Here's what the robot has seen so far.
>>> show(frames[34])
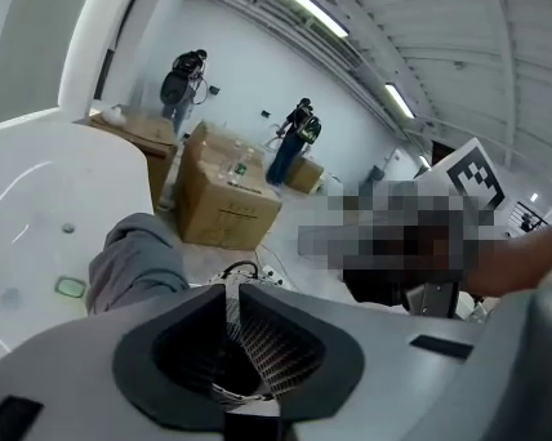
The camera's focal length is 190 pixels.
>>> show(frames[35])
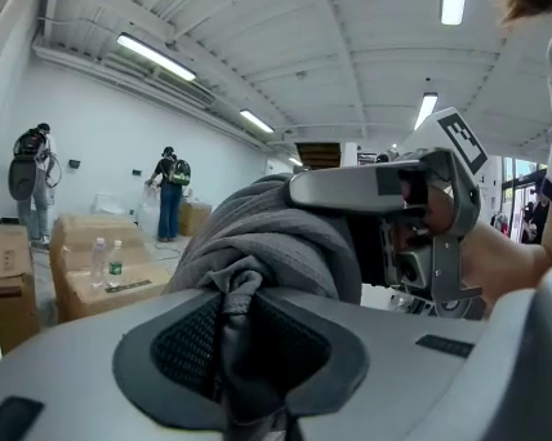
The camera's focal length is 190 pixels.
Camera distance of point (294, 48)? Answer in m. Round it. 1.9 m
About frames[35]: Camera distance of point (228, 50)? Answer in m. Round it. 1.9 m
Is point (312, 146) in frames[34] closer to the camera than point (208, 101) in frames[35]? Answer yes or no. No
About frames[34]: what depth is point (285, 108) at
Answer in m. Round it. 3.4 m
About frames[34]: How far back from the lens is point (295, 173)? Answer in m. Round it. 3.5 m
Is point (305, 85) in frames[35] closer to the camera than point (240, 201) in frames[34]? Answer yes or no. No
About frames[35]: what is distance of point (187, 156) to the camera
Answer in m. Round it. 3.5 m
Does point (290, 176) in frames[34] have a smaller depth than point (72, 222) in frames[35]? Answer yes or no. No
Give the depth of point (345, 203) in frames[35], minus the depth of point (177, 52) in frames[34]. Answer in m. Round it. -1.9 m
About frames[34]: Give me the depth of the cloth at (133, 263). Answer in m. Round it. 0.2 m
